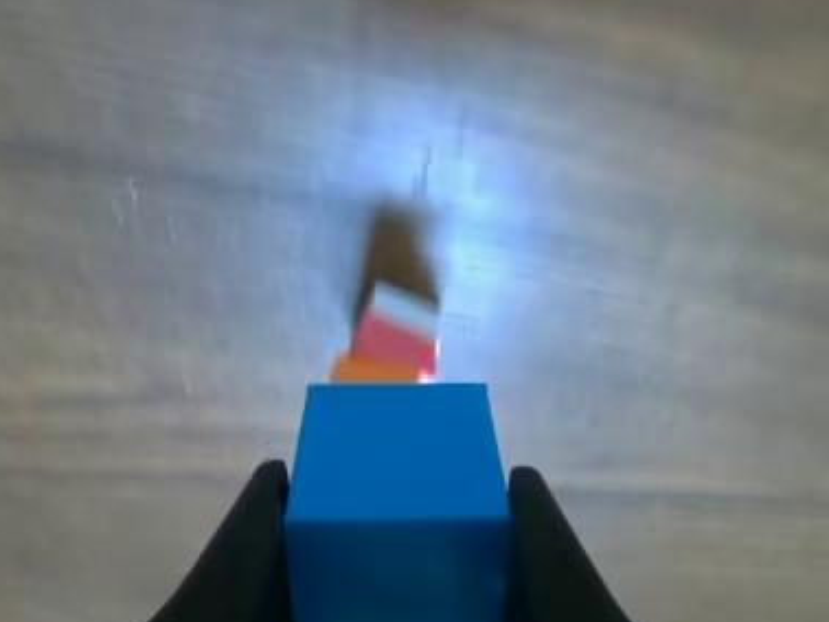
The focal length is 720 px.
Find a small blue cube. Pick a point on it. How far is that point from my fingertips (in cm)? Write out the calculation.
Where the fingertips would meet: pixel (408, 505), depth ≈ 9.9 cm
Small blue cube: pixel (398, 496), depth ≈ 8.2 cm
Forward = object depth − fingertip depth = 8.2 − 9.9 = -1.7 cm
Right of the fingertips ≈ -0.1 cm
Down from the fingertips ≈ -0.6 cm
Total distance = √(forward² + right² + down²) = √((-1.7)² + (-0.1)² + (-0.6)²) = 1.8 cm
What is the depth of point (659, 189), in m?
0.245
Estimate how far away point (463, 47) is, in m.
0.232
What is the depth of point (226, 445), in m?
0.291
